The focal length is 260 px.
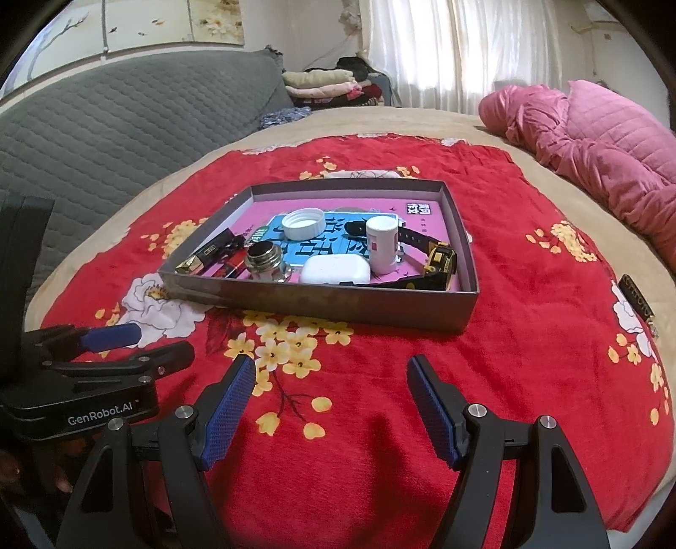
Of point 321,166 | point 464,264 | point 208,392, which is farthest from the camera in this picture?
point 321,166

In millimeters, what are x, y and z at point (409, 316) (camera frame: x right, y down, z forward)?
(56, 20, 186)

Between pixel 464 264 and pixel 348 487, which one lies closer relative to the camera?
pixel 348 487

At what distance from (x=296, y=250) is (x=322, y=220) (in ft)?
0.150

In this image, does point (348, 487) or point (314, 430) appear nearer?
point (348, 487)

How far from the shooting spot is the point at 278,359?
191mm

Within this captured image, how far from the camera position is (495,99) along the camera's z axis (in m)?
0.672

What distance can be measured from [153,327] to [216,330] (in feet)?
0.257

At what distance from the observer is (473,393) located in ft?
0.467

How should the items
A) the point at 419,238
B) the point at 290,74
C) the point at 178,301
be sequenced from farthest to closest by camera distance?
the point at 290,74 > the point at 178,301 > the point at 419,238

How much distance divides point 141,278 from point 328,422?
0.280 m

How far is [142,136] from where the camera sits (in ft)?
1.948

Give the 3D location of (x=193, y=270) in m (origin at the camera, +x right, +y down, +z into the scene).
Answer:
(-0.151, -0.021, 0.252)

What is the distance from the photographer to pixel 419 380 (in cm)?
9.7

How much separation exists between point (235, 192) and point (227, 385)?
44.3 cm

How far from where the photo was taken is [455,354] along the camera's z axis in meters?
0.169

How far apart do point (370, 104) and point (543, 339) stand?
202.4 cm

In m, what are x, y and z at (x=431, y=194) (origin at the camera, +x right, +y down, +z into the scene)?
(0.137, -0.133, 0.328)

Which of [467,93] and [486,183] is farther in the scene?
[467,93]

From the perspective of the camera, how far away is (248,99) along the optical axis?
1102mm

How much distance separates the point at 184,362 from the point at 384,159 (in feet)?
1.663

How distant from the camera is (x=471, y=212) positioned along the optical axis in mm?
312

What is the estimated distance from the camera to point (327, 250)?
0.269m
